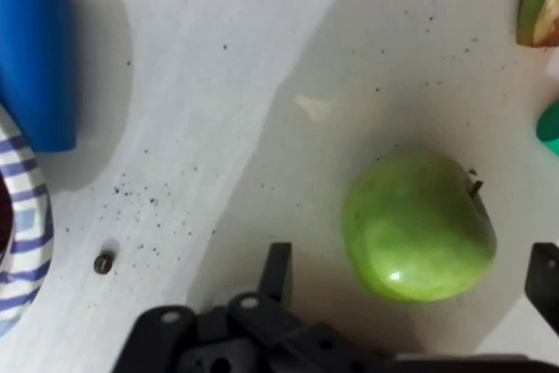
Would swinging the camera left bring the green apple closer to the middle of the image? Answer: no
Starting at the middle of the photo, does the path to the green apple head towards or away from the left border? Answer: away from
